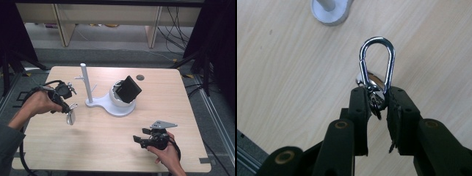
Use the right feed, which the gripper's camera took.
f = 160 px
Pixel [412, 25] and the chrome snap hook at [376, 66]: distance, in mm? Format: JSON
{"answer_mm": 85}
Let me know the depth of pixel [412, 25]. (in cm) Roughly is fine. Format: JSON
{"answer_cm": 24}
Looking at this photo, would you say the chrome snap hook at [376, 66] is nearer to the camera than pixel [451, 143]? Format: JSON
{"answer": false}
